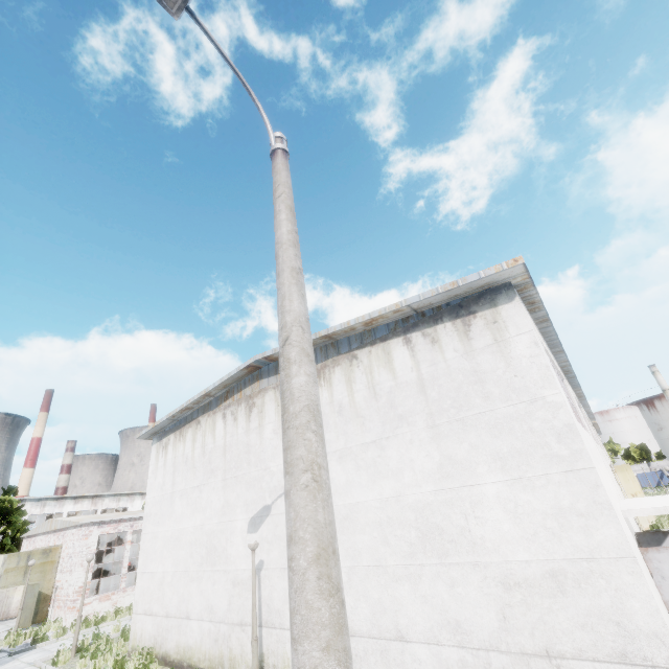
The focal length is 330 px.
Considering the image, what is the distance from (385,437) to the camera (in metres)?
8.51

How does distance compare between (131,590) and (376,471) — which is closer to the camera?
(376,471)

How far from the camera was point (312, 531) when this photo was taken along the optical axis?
2.58 meters

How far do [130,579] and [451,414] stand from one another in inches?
1021

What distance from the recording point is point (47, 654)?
13.9 metres

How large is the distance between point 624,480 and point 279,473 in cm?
2518

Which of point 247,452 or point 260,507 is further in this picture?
point 247,452

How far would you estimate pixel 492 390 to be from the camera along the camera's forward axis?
725cm

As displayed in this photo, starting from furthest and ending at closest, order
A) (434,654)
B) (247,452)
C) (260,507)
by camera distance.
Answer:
(247,452)
(260,507)
(434,654)

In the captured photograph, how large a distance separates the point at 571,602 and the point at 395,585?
3.31 metres

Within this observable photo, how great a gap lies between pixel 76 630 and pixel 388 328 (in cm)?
1752

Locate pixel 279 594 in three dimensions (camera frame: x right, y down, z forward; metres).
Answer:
(-1.49, 7.07, 9.10)

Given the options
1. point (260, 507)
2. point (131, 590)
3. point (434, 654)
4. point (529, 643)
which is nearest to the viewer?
point (529, 643)

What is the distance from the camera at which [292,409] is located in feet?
9.98

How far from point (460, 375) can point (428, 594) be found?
459 cm

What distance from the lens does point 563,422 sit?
6320mm

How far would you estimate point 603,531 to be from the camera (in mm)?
5566

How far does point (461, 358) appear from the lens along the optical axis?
788cm

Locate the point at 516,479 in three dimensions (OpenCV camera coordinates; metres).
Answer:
(3.56, 2.82, 6.52)

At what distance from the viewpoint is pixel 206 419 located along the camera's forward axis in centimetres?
1365

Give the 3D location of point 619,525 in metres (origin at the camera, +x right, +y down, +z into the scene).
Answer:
(4.66, 3.12, 5.47)

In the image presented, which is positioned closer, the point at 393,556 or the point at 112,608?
the point at 393,556

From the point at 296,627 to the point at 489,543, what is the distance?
18.5 ft
